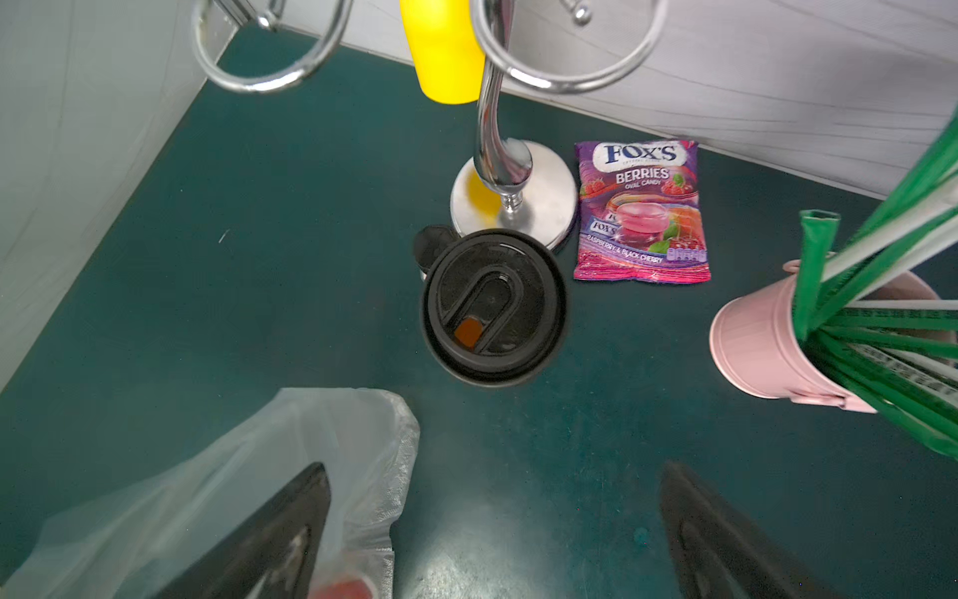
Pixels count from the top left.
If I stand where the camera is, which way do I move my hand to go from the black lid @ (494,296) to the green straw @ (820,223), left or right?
Right
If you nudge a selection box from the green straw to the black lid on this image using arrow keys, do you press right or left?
Left
